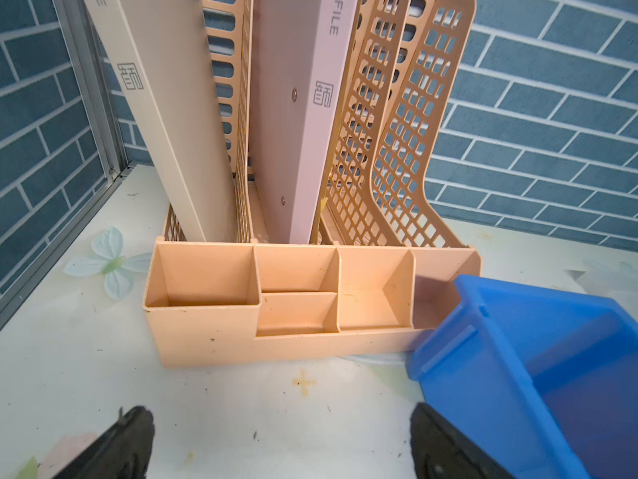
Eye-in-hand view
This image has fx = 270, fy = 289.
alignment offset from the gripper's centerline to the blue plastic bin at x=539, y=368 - right by 0.275 m and down by 0.137 m
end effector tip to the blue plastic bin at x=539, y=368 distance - 0.338 m
